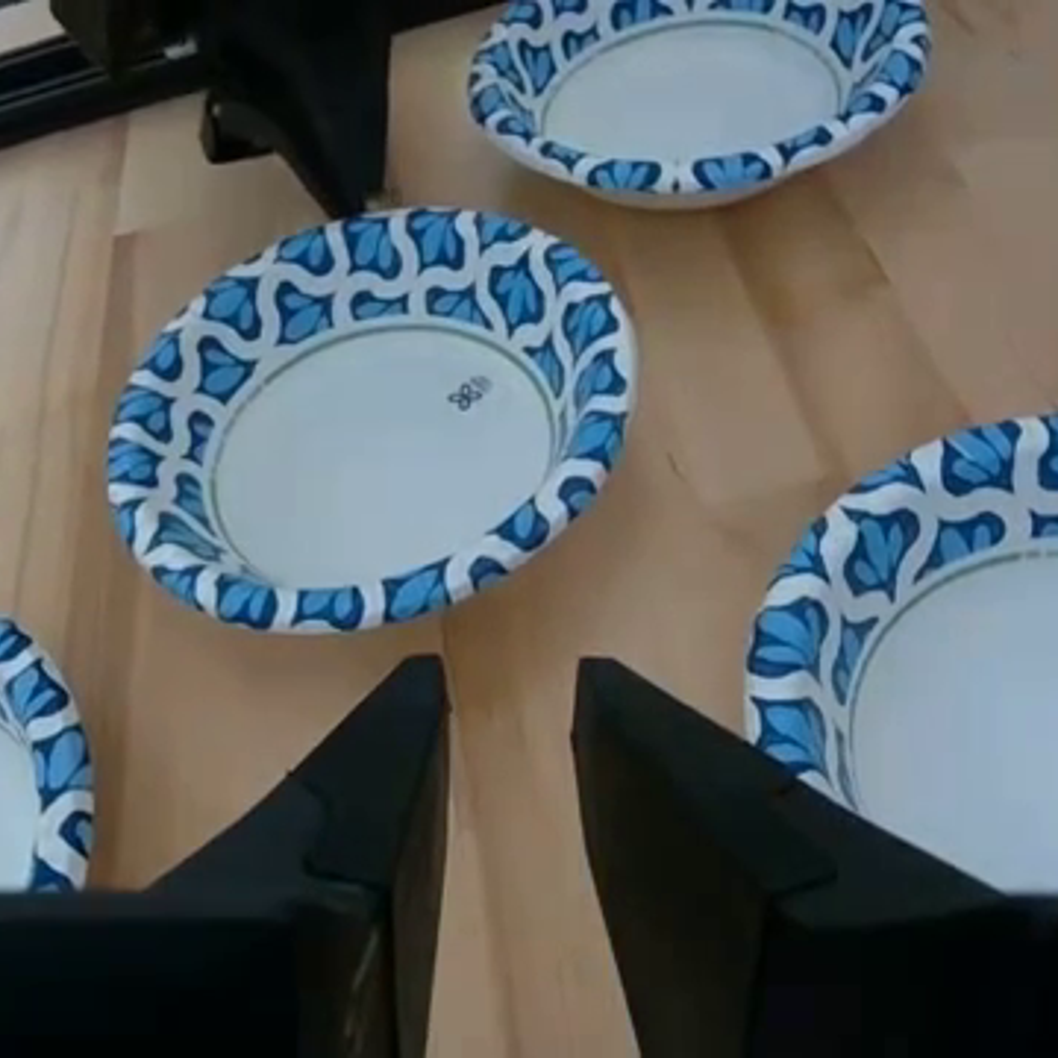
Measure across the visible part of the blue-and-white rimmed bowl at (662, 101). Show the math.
True size ≈ 16.6 cm
Edges: (471, 104), (900, 104)
Size in pixels = 900 - 471 = 429 px
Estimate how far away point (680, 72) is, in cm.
43.2
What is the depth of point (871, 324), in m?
0.345
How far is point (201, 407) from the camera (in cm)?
36.3
